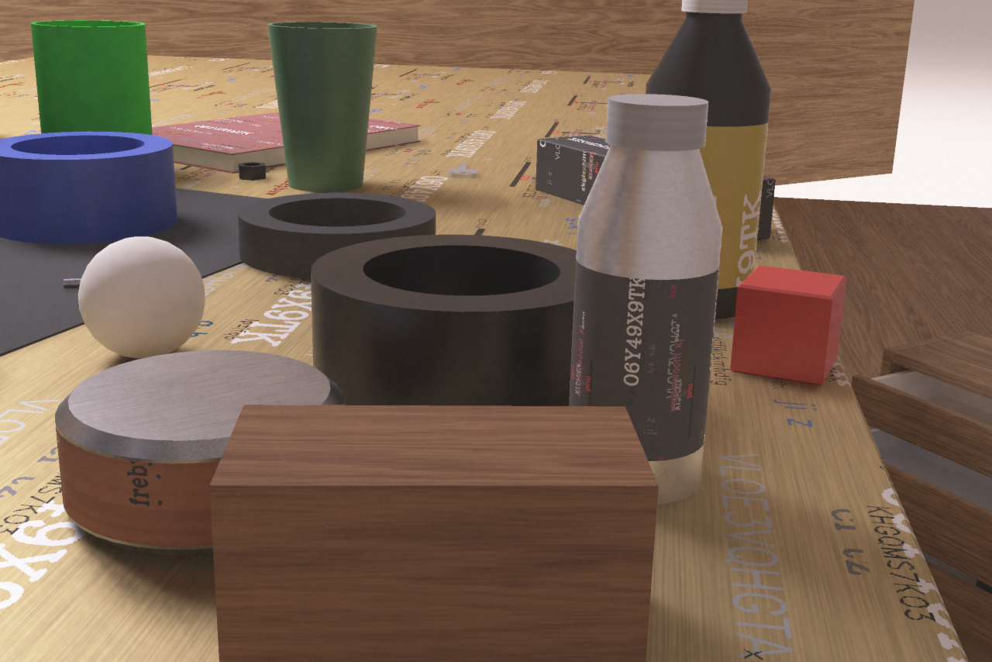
* **depth diff the mug at <92, 76> - the can at <166, 440> (millimeters):** 521
* **sensor-to-nut at <252, 170> distance (millimeters):** 866
* **pixel <712, 436> distance from viewpoint (millimeters):** 421
* **farthest of pixel <204, 133> and pixel <168, 262>:** pixel <204, 133>
* **distance from camera to pixel <743, 294> (millimeters):** 477
* **pixel <854, 380> vs pixel <728, 565> farther:** pixel <854, 380>
* **pixel <551, 266> distance to camera (millimeters):** 465
* **measured distance the nut at <252, 170> to the can at <166, 440> (millimeters):** 575
